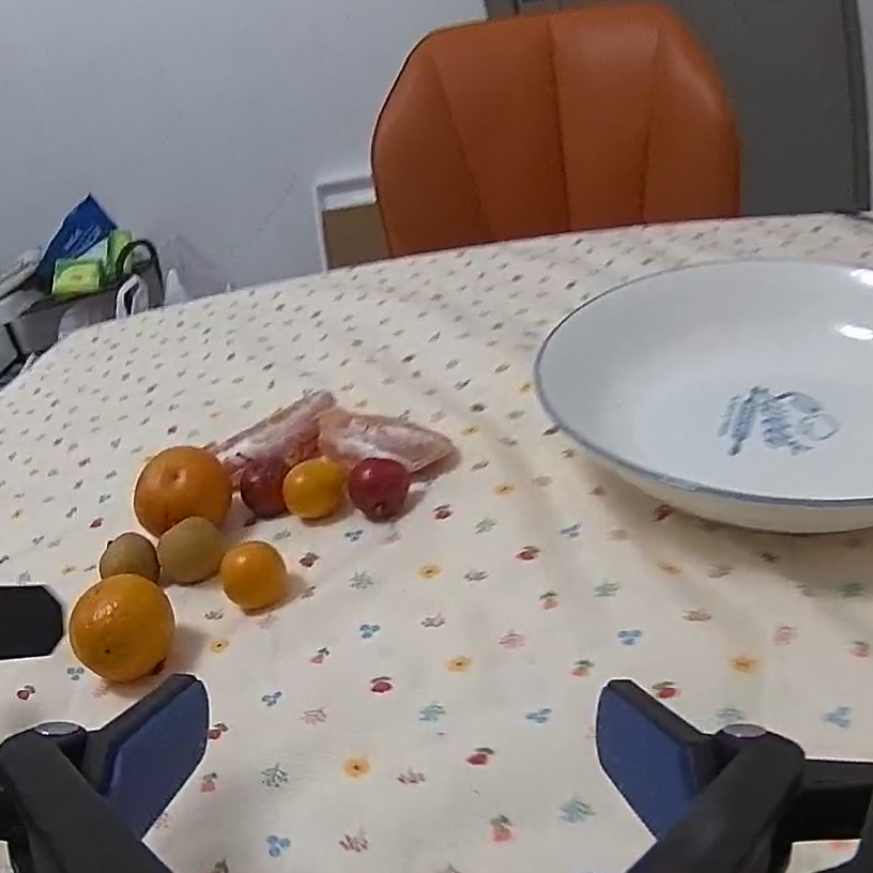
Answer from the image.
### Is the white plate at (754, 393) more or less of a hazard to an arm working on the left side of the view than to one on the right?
Less

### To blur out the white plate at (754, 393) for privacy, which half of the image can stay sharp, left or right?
Left

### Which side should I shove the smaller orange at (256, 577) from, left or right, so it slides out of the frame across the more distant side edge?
Left

